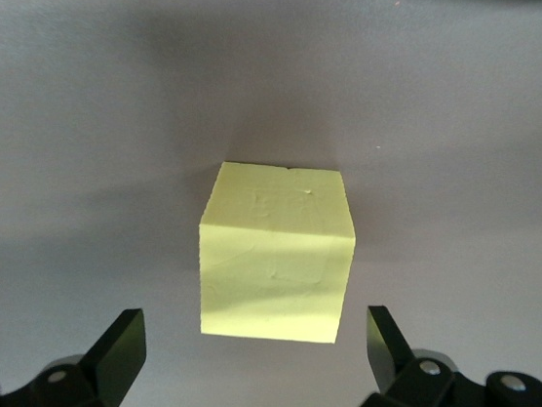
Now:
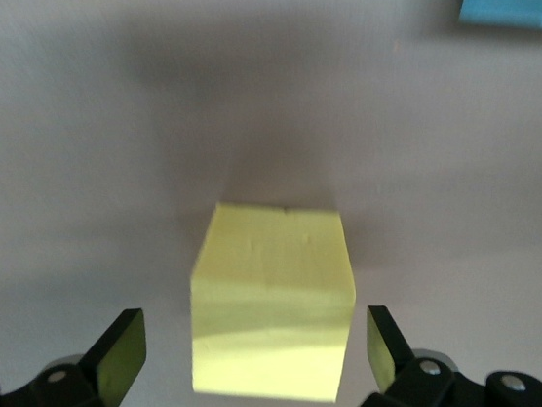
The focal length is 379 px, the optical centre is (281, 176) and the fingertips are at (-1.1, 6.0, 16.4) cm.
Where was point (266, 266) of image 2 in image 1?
[270, 215]
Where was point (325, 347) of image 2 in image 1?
[325, 291]
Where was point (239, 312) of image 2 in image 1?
[244, 256]
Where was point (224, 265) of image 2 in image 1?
[230, 214]
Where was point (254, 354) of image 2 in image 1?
[259, 298]
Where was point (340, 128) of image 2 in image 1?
[342, 89]
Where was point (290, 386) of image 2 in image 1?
[293, 329]
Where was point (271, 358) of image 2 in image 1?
[274, 302]
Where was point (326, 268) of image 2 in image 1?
[327, 216]
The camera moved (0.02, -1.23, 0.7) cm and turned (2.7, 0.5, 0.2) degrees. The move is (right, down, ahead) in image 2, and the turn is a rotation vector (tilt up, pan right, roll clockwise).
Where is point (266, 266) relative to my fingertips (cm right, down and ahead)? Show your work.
Same point in image 1: (270, 215)
Lens distortion: small
With the camera's turn undone = (270, 215) rotated by (-2.7, -0.5, -0.2) degrees = (267, 233)
Parallax in y = 233 - 266 = -33 px
Pixels from centre = 233 - 176 = 57 px
Depth = (focal length * move down - pixels from centre * move ahead) / parallax = (379 * (-1.23) - 57 * 0.7) / (-33) = (-466.17 - 39.9) / (-33) = -506.07 / (-33) = 15.3 cm
Right of the camera = (x - centre x) * depth / focal length = (266 - 281) * 15.3 / 379 = -0.6 cm
Down from the camera = (y - centre y) * depth / focal length = (266 - 176) * 15.3 / 379 = 3.6 cm
Offset = (right, down, depth) - fingertips = (-0.6, 3.6, 15.3) - (-1.1, 6.0, 16.4) = (0.5, -2.4, -1.1) cm
Would closing now pinch that exact spot? no
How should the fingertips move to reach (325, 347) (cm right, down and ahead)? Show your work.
Same point in image 1: (325, 291)
Lens distortion: small
With the camera's turn undone = (325, 291) rotated by (-2.7, -0.5, -0.2) degrees = (323, 311)
Parallax in y = 311 - 347 = -36 px
Pixels from centre = 311 - 176 = 135 px
Depth = (focal length * move down - pixels from centre * move ahead) / parallax = (379 * (-1.23) - 135 * 0.7) / (-36) = (-466.17 - 94.5) / (-36) = -560.67 / (-36) = 15.6 cm
Right of the camera = (x - centre x) * depth / focal length = (325 - 281) * 15.6 / 379 = 1.8 cm
Down from the camera = (y - centre y) * depth / focal length = (347 - 176) * 15.6 / 379 = 7.0 cm
Offset = (right, down, depth) - fingertips = (1.8, 7.0, 15.6) - (-1.1, 6.0, 16.4) = (2.9, 1.0, -0.8) cm
Would closing now pinch that exact spot? maybe
